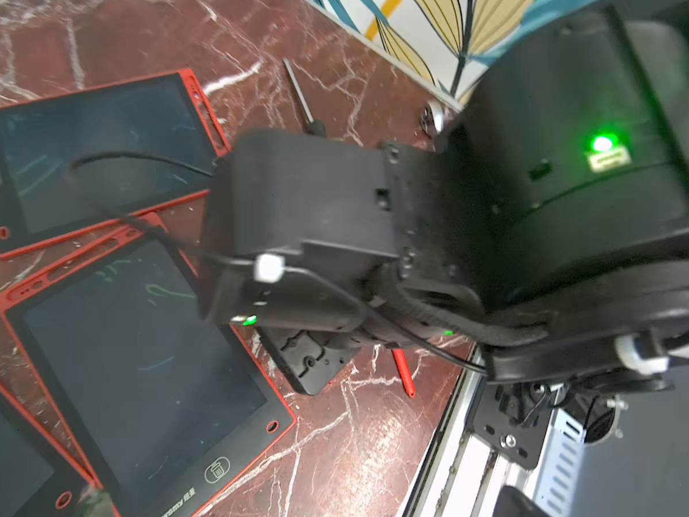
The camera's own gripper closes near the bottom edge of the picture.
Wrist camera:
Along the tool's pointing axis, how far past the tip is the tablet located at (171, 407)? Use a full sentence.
The gripper's remaining advance to be level with the tablet located at (171, 407) is 17.4 cm.

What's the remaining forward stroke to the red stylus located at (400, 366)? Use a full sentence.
Along the tool axis, the red stylus located at (400, 366) sits beyond the tool tip by 22.9 cm.

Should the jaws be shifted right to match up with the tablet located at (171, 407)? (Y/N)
N

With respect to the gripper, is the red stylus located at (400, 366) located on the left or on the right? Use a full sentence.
The side of the gripper that the red stylus located at (400, 366) is on is the right.

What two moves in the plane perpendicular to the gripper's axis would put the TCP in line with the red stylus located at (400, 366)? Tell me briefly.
Move 9.4 cm to the right and 14.1 cm down.

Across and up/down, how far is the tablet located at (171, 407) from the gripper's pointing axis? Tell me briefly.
Move 10.5 cm to the left and 13.5 cm down.

